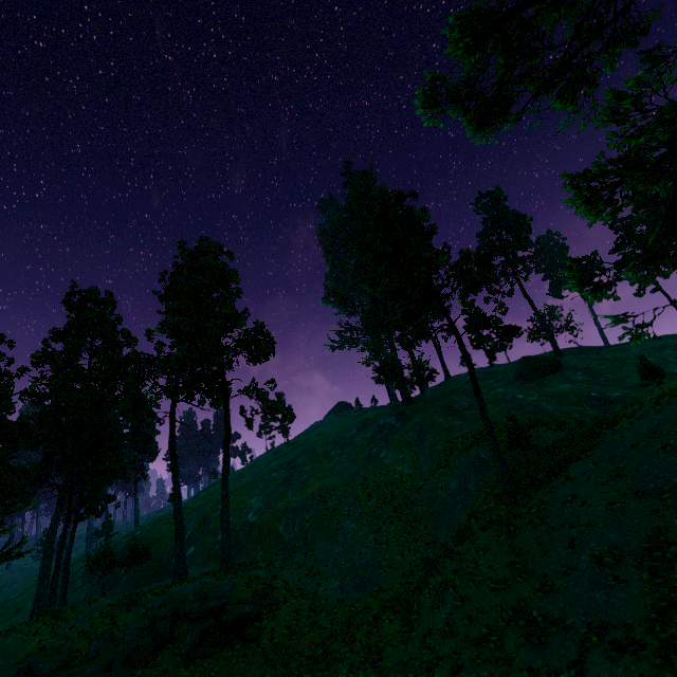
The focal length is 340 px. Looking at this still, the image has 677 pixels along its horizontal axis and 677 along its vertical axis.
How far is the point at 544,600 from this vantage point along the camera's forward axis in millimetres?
14125

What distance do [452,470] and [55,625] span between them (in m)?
30.7

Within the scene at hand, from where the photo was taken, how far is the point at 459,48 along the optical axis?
21.8ft

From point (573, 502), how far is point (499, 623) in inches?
260

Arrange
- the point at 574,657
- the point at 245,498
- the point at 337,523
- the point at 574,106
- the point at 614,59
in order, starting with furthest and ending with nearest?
the point at 245,498
the point at 337,523
the point at 574,657
the point at 614,59
the point at 574,106

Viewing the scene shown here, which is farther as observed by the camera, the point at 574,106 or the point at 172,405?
the point at 172,405

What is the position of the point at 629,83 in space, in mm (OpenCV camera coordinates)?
(4231, -3709, 4914)

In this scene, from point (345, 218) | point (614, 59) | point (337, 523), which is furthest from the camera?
point (345, 218)

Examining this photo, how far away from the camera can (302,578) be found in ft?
82.4

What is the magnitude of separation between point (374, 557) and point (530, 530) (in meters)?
12.4

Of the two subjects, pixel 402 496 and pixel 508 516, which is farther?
pixel 402 496

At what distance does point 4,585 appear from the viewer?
254 ft

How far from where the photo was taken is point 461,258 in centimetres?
2339

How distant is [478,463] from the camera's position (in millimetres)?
26828

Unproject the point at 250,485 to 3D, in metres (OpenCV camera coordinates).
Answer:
(-12.95, 21.48, 49.62)

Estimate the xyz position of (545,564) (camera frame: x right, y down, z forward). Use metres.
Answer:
(9.42, 10.29, 15.42)

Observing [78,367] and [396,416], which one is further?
[396,416]

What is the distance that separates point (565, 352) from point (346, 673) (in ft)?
189

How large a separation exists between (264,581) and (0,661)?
1664cm

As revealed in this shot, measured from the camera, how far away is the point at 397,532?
86.9 feet

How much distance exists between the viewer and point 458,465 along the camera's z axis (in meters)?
28.4

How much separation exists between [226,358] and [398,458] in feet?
75.7

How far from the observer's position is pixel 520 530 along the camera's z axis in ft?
57.6
